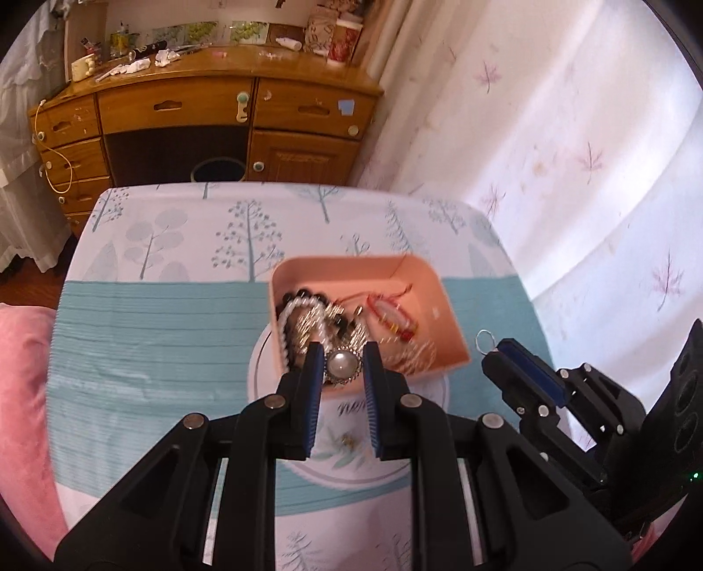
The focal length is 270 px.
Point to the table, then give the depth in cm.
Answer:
[145, 334], 20.5 cm

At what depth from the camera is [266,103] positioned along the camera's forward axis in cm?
60.1

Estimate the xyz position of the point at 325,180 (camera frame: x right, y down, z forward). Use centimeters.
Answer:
(-6.3, -32.1, 87.0)

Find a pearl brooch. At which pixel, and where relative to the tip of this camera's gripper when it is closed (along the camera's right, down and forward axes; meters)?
(342, 363), offset (-0.001, 0.009, -0.002)

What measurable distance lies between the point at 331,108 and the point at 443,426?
2.572ft

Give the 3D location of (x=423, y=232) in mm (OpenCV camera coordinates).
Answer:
(123, -68, 403)

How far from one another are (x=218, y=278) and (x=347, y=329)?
14.5 cm

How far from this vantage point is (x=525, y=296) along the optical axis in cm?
39.5

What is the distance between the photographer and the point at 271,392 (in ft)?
0.72

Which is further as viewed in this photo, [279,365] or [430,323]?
[430,323]

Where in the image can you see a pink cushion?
[22, 395]

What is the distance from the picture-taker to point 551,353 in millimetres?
339

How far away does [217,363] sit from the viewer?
21.7 centimetres

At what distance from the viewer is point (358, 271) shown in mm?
295

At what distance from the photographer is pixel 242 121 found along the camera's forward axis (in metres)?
0.63

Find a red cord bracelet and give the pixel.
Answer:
(391, 312)

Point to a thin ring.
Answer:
(486,339)

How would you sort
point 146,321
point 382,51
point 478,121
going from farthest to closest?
point 382,51
point 478,121
point 146,321

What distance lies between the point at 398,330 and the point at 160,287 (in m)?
0.25

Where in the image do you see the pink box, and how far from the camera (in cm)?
(422,281), 30.4 cm

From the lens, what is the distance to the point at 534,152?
0.35 m

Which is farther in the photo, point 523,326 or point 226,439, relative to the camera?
point 523,326

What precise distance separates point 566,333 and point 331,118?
0.76 meters
